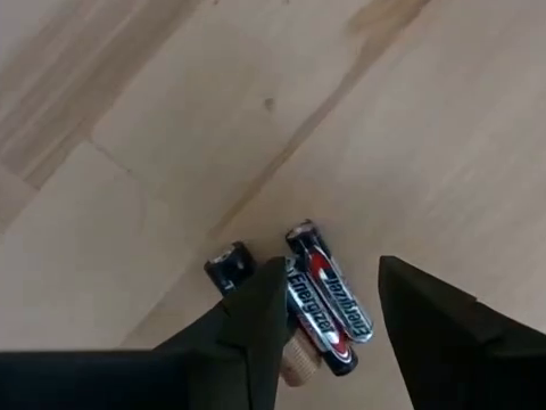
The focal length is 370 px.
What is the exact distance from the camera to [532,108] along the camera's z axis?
0.12 meters

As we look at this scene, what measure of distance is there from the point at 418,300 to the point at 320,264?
39 millimetres

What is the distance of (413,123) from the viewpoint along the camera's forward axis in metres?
0.11

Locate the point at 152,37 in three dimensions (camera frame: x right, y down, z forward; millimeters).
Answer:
(-33, -46, 103)

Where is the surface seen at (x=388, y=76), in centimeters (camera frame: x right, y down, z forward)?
(3.5, -3.9, 11.1)

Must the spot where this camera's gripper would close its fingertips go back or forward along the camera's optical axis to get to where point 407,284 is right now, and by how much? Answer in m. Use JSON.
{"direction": "back", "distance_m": 0.025}

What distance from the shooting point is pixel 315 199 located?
0.381 feet

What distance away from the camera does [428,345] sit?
0.232ft

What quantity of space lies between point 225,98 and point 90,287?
0.07m

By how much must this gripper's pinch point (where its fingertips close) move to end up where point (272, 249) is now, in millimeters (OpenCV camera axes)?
(-17, -5, 9)

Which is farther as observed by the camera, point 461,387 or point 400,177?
point 400,177

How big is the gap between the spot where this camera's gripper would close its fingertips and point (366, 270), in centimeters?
2.0

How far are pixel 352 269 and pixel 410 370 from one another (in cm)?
4.5

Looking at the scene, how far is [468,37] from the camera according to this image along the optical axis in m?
0.11

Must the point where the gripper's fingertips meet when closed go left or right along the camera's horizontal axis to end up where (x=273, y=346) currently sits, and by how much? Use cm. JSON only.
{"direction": "left", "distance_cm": 1.7}

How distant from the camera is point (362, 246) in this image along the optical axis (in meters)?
0.12

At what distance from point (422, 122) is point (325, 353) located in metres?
0.08

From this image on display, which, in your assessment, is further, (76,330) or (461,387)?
(76,330)

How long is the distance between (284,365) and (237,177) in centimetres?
6.4

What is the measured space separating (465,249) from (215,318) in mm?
96

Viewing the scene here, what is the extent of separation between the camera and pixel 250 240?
11.7 cm

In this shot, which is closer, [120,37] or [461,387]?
[461,387]

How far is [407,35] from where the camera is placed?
109mm

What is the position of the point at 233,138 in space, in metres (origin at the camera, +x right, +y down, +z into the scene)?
(-0.011, -0.020, 0.110)

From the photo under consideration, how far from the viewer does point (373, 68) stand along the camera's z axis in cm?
11.0
